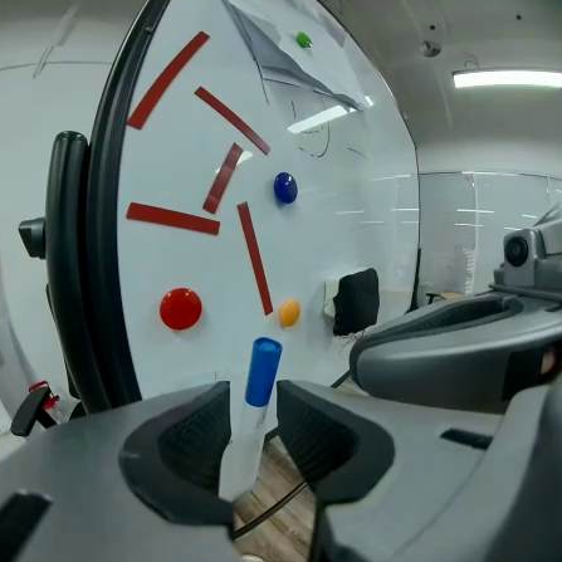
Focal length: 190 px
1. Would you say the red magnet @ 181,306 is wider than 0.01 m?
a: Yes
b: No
a
